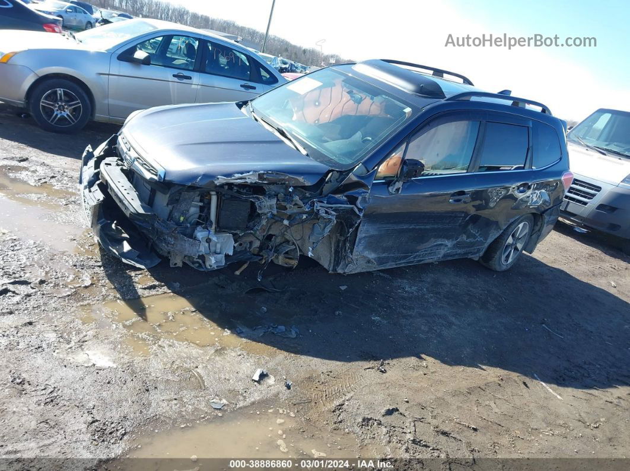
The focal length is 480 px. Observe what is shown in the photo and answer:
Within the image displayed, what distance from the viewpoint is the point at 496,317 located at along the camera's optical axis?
515cm

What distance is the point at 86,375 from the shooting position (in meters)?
2.84

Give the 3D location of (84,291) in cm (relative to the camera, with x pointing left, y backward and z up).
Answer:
(171, -359, -42)

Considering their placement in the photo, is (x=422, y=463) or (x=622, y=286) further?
(x=622, y=286)

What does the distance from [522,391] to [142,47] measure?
6.68 m

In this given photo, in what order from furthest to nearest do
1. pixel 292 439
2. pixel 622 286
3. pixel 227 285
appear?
pixel 622 286, pixel 227 285, pixel 292 439

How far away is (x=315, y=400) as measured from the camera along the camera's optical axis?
319 cm

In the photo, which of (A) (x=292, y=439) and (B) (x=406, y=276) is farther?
(B) (x=406, y=276)

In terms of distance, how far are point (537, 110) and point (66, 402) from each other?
5771 mm

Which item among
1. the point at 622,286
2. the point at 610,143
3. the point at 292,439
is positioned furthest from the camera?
the point at 610,143

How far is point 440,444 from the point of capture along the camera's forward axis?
3115 mm

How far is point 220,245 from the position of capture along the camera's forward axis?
3701mm

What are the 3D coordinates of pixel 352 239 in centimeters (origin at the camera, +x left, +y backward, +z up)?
(-33, -420, -3)

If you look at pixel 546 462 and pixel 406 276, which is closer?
pixel 546 462

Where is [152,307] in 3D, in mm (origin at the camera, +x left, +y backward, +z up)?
(1226, -3645, -542)

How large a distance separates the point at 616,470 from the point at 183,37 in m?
7.45

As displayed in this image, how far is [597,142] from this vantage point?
9352mm

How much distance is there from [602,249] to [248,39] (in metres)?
61.5

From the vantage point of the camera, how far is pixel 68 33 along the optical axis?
7.75 meters

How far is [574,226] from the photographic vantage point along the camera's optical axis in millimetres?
9188

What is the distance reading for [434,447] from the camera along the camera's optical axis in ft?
10.1

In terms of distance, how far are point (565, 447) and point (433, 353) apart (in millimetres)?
1145

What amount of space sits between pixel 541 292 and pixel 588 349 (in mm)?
1160
